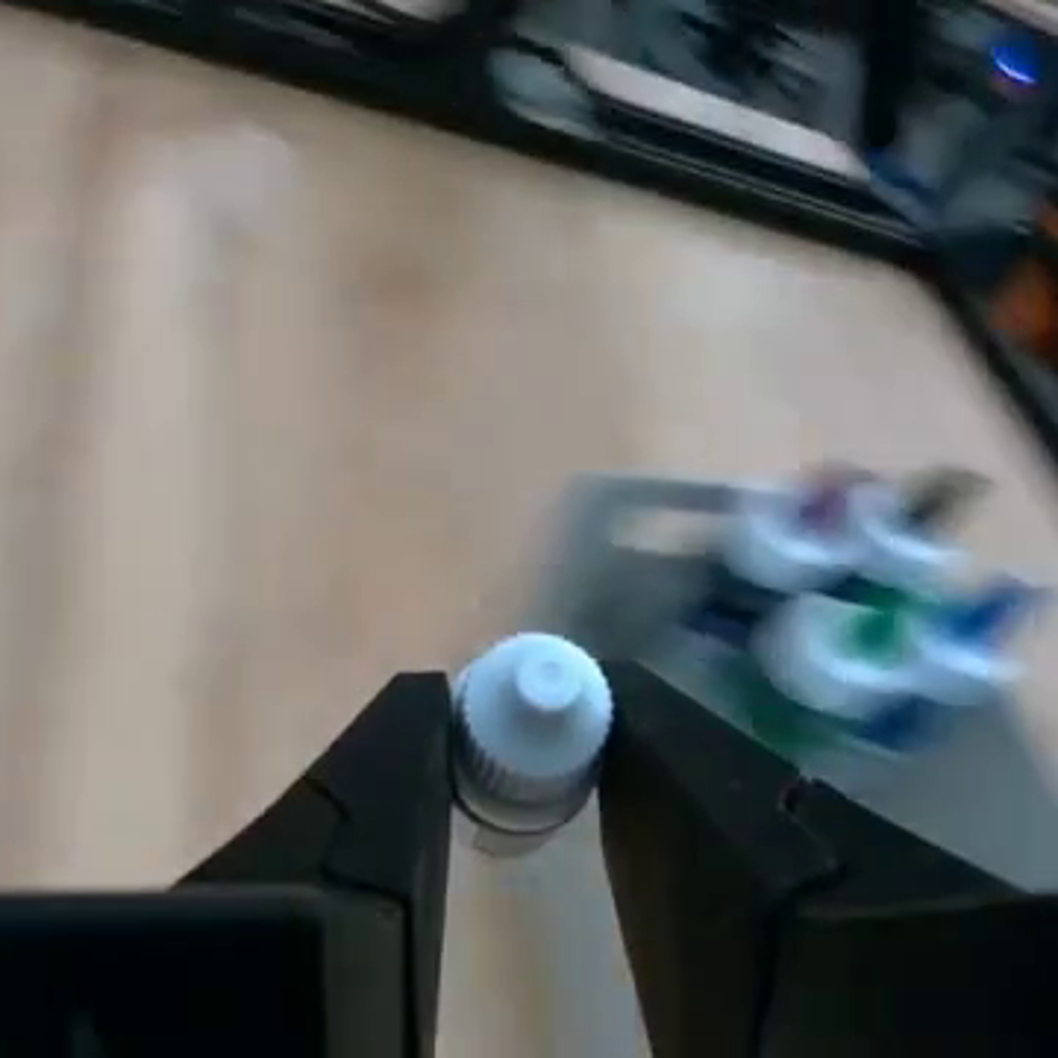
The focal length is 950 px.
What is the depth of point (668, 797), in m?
0.075
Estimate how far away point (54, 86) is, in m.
0.432
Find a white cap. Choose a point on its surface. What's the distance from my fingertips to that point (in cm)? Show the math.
Where the fingertips would meet: pixel (520, 695), depth ≈ 10.9 cm
White cap: pixel (530, 689), depth ≈ 8.9 cm
Forward = object depth - fingertip depth = 8.9 - 10.9 = -2.0 cm
Right of the fingertips ≈ -0.1 cm
Down from the fingertips ≈ -0.4 cm
Straight-line distance = √(forward² + right² + down²) = √((-2.0)² + (-0.1)² + (-0.4)²) = 2.0 cm
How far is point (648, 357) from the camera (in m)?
0.475
